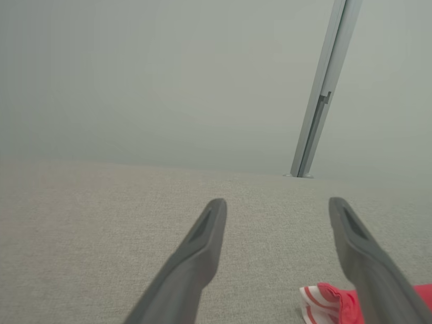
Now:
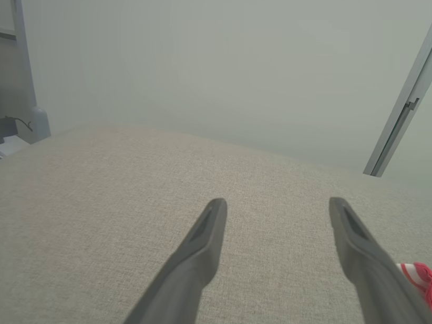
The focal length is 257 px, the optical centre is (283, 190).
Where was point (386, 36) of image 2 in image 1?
[287, 31]
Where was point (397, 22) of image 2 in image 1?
[295, 17]
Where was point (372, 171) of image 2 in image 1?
[299, 172]
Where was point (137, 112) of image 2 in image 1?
[13, 140]
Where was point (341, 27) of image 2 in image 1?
[239, 24]
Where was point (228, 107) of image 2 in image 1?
[127, 122]
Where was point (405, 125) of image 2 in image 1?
[322, 120]
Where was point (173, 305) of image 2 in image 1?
on the gripper
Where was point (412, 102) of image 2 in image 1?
[325, 96]
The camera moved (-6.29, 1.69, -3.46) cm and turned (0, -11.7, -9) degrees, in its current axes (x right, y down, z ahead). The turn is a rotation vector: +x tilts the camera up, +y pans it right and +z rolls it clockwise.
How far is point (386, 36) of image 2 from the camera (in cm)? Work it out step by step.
In image 1: (287, 31)
Lens distortion: too large to triangulate
Estimated depth ≈ 62.1 cm
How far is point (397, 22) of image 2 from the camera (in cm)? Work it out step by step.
In image 1: (295, 17)
Lens distortion: too large to triangulate
Estimated depth ≈ 60.6 cm
